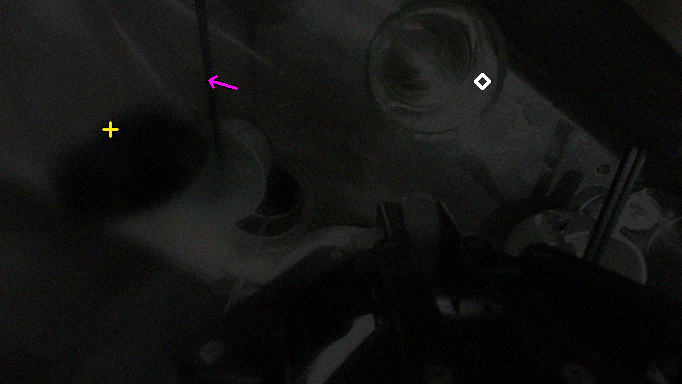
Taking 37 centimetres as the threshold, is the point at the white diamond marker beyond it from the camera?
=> no
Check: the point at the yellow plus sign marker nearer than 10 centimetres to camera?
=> no
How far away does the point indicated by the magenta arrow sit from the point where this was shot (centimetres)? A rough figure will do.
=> 29 centimetres
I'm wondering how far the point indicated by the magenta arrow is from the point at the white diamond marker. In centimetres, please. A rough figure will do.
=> 20 centimetres
